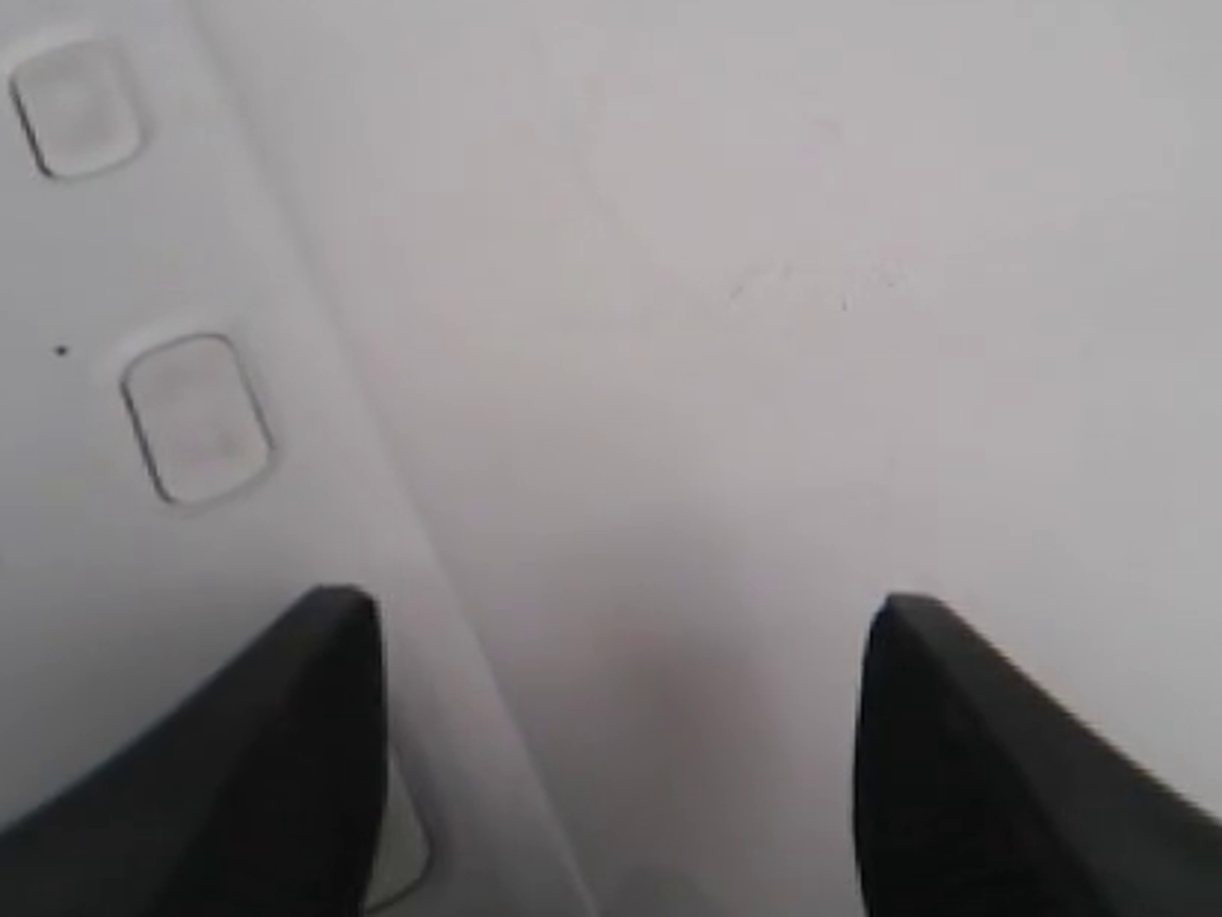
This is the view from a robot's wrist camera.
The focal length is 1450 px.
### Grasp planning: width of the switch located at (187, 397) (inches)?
0.4 in

